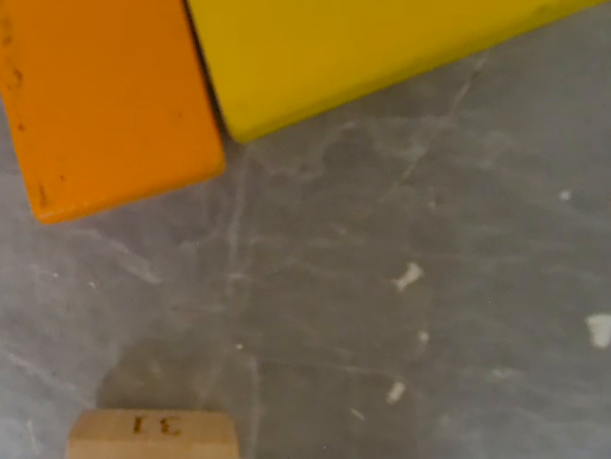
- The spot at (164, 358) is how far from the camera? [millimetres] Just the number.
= 95
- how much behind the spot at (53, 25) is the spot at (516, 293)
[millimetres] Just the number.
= 22
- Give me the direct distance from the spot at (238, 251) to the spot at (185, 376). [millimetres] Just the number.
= 21
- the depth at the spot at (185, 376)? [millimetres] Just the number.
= 95
